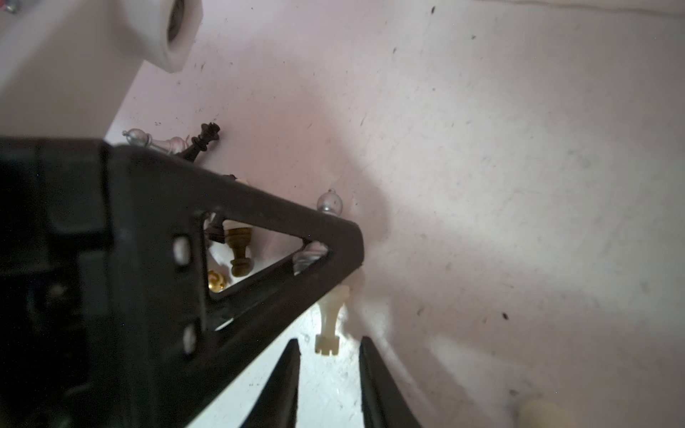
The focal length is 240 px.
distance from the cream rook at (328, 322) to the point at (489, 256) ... 7.3 centimeters
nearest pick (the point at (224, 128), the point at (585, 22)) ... The point at (585, 22)
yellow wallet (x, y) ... Not in view
